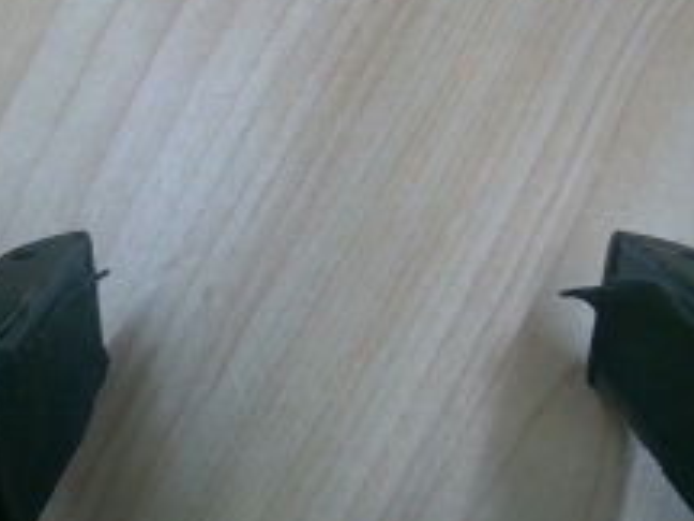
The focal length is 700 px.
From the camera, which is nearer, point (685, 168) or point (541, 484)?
point (541, 484)

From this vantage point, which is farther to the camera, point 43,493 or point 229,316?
point 229,316

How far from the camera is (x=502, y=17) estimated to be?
0.441 feet

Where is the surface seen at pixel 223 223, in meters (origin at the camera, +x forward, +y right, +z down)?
(0.111, -0.020, -0.006)

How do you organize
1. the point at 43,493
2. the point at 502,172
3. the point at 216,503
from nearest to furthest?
the point at 43,493
the point at 216,503
the point at 502,172

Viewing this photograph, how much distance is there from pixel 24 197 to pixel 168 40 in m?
0.039

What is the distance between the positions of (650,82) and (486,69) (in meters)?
0.030

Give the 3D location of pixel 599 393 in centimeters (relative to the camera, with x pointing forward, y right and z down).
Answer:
(10.4, 3.7, 2.0)

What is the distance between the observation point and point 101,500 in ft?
0.302

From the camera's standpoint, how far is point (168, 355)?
0.333ft

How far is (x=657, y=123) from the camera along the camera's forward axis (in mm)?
126

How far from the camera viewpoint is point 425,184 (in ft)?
0.385

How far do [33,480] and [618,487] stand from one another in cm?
7.7

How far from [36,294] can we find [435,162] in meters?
0.070

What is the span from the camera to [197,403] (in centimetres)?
9.9

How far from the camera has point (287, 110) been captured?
0.121m

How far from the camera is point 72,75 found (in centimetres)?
12.1

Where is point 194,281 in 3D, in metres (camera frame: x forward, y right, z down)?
(0.107, -0.024, 0.003)

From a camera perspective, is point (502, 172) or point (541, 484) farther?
point (502, 172)

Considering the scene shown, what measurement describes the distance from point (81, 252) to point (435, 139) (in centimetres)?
6.4

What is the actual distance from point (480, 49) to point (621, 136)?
2.9 centimetres

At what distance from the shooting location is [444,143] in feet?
0.397

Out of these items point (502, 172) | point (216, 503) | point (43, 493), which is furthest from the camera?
point (502, 172)
